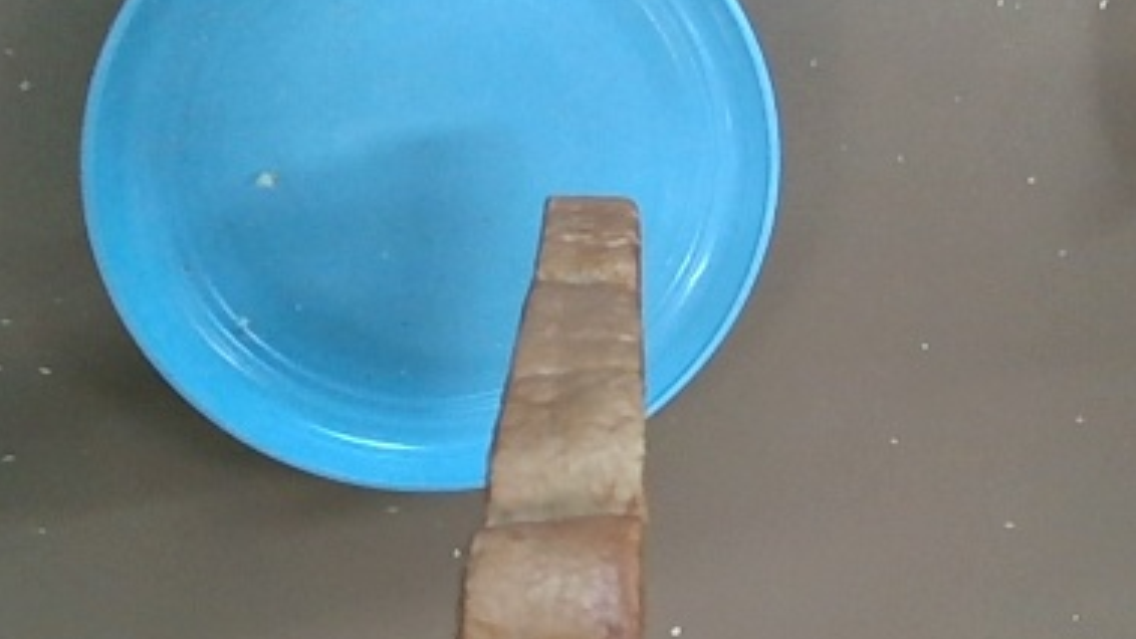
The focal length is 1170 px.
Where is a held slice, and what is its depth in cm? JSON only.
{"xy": [549, 565], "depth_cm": 12.5}
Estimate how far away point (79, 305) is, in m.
0.347
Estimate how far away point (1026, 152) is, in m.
0.410
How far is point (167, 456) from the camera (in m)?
0.375
